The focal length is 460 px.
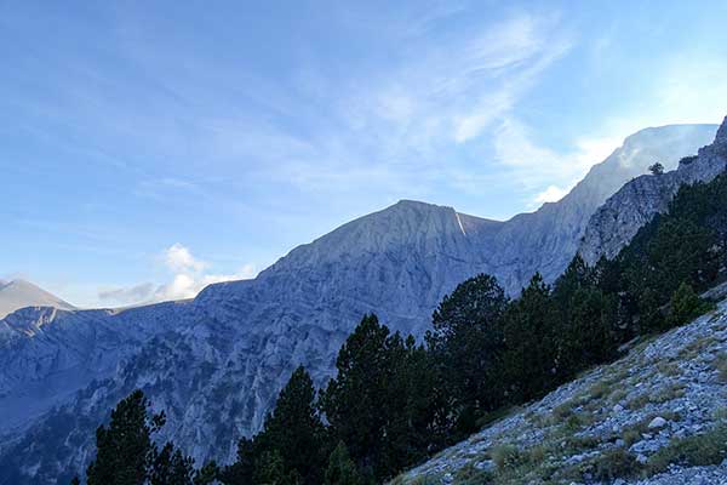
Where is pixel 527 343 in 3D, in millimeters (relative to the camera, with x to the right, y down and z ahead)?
(14570, 8979, 40719)

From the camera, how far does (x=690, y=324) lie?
29.0 m

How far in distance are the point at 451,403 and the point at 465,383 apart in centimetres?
1033

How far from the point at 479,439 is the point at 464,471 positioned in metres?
10.6

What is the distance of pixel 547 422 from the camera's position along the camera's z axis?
1931 centimetres

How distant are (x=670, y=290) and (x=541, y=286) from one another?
44.7 ft

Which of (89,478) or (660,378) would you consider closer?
(660,378)

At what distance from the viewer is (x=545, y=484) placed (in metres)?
11.3

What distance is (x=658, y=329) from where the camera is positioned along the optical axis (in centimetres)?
3719

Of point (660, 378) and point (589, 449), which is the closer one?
point (589, 449)

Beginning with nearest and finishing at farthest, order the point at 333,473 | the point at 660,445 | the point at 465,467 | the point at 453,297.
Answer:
the point at 660,445 → the point at 465,467 → the point at 333,473 → the point at 453,297

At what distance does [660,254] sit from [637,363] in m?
29.4

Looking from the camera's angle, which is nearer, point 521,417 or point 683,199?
point 521,417

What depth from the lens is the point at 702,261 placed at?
1828 inches

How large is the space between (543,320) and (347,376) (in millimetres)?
18891

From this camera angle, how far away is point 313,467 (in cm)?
3791

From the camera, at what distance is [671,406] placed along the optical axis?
13.7 meters

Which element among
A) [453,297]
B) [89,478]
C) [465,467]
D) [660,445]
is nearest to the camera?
[660,445]

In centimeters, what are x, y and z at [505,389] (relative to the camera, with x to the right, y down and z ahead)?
(1349, 1395, 4347)

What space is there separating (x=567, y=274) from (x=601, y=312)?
2351cm

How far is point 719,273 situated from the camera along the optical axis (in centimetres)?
5053

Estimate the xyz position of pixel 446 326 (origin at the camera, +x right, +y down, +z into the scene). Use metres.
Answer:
(10.78, 10.94, 59.59)

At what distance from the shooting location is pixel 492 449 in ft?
60.7
